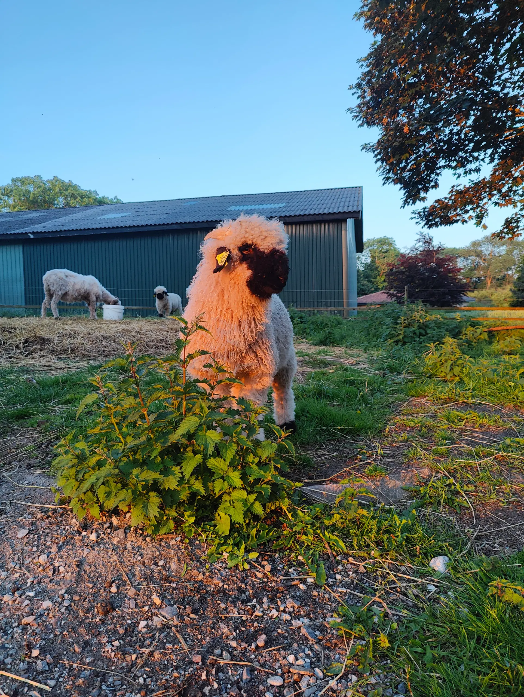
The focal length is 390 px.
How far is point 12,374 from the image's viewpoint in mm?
5074

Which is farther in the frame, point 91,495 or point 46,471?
point 46,471

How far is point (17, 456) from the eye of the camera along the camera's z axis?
291 centimetres

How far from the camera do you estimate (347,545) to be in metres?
2.00

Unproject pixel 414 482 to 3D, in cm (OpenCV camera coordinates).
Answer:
(102, 89, 260)

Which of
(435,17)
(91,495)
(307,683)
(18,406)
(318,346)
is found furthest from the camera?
(318,346)

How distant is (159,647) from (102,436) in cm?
108

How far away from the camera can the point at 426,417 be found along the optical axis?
3.77 meters

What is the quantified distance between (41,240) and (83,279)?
790cm

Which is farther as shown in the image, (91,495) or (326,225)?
(326,225)

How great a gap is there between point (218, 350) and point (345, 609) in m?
1.65

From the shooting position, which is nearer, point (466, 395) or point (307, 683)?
point (307, 683)

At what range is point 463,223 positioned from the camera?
8570mm

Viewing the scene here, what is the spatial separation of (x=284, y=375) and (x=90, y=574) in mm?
2085

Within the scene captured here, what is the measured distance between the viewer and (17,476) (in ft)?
8.61

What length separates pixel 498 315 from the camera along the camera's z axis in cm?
1134

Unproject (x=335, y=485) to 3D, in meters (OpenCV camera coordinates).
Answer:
(0.48, 0.89, 2.55)

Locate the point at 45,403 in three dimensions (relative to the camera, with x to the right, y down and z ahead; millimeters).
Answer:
(-2191, 555, 3947)

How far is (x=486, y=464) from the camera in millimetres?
2781

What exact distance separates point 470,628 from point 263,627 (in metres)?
0.76

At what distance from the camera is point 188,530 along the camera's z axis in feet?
6.37

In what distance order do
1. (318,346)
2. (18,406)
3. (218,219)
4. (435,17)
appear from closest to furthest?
(18,406), (435,17), (318,346), (218,219)

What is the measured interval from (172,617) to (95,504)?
2.33 ft
